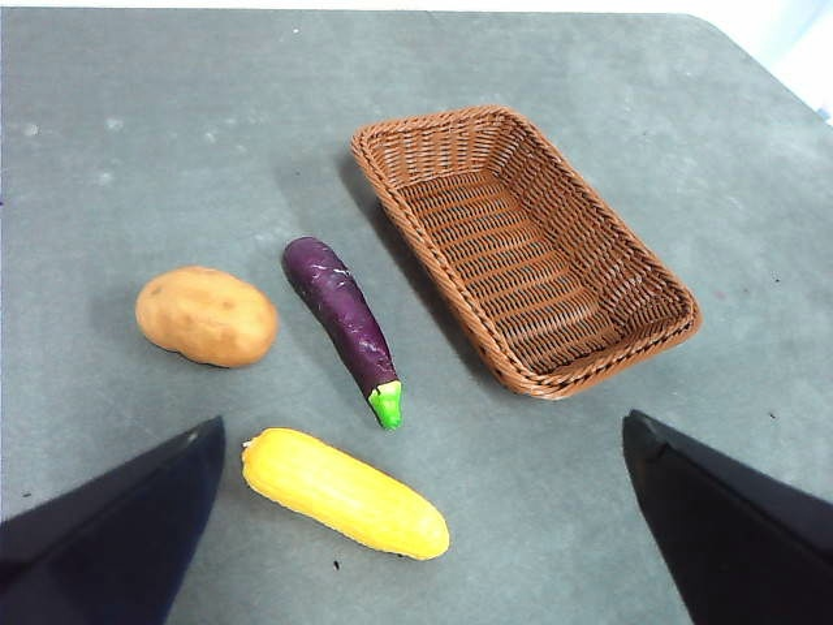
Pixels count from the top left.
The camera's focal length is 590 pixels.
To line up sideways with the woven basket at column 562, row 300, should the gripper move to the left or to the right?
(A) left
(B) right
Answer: B
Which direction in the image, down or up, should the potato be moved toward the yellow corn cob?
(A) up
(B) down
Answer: B
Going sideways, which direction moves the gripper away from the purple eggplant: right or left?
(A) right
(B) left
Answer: A
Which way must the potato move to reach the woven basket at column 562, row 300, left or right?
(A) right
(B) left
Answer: A
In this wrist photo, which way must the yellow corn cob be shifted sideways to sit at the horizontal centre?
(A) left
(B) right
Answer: B
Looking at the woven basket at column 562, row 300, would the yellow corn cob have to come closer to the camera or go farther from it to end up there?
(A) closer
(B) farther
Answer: B
